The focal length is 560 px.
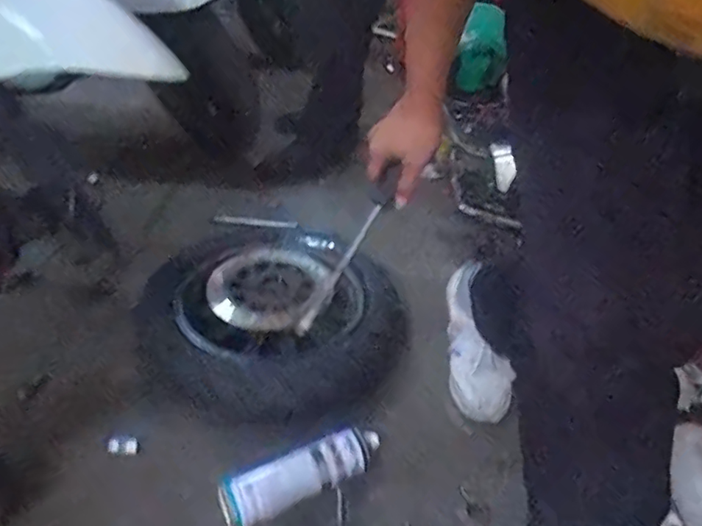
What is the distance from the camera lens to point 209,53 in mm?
1629

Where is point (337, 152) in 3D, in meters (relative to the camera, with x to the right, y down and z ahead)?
(-0.039, -0.319, 1.612)

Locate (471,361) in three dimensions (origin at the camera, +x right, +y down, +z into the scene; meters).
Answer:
(0.192, 0.157, 0.892)

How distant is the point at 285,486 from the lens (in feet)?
2.364

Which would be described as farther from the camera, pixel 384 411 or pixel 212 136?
pixel 212 136

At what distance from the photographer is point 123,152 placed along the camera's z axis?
132.8 centimetres

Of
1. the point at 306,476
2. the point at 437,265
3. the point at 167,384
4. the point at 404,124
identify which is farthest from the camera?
the point at 437,265

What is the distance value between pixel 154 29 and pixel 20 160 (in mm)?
515

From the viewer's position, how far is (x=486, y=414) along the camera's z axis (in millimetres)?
879

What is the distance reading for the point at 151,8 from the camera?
4.233 ft

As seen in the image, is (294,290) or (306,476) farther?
(294,290)

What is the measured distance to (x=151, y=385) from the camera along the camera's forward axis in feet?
2.743

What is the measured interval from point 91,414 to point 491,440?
0.594m

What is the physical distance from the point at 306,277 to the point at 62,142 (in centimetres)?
57.3

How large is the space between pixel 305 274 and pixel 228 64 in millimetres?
1010

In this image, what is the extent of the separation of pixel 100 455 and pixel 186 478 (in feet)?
0.402

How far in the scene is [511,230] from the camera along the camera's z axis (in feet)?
4.207

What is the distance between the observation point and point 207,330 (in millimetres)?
1049

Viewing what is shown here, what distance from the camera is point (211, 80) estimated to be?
1.676 m

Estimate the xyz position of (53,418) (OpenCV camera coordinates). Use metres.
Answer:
(-0.413, 0.217, 0.769)

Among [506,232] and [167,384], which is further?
[506,232]

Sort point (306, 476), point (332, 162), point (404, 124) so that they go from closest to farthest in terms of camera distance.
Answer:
point (404, 124) → point (306, 476) → point (332, 162)

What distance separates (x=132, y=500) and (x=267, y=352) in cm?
27.9
